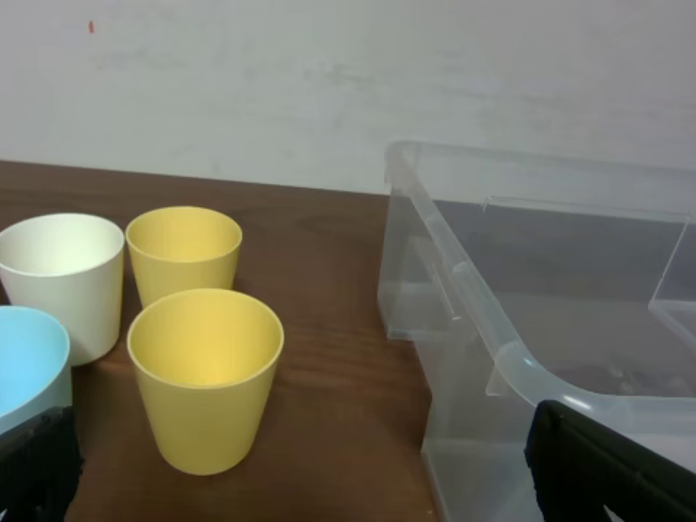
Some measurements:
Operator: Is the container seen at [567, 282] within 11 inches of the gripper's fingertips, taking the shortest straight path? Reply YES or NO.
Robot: NO
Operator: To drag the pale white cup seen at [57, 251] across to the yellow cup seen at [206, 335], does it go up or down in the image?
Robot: Down
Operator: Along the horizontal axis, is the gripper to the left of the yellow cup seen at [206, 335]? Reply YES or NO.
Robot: NO
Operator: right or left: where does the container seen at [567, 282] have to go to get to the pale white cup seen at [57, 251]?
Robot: Left
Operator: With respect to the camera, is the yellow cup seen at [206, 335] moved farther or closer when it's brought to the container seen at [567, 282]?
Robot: Farther
